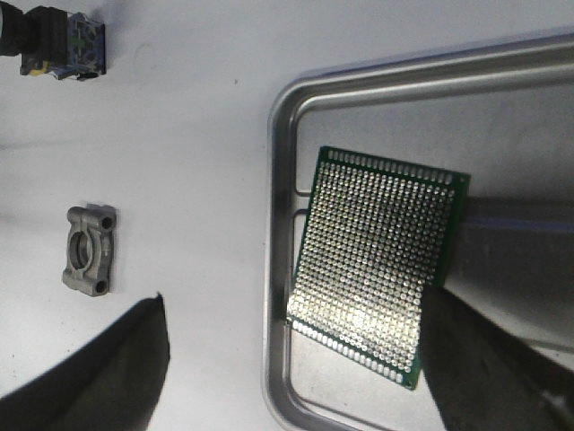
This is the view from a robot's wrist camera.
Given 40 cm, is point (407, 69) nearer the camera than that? Yes
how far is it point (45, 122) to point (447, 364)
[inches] 13.1 in
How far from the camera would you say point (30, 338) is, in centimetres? 35.1 cm
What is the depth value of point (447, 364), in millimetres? 99 mm
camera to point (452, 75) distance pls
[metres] 0.153 m
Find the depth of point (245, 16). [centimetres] 21.4 cm
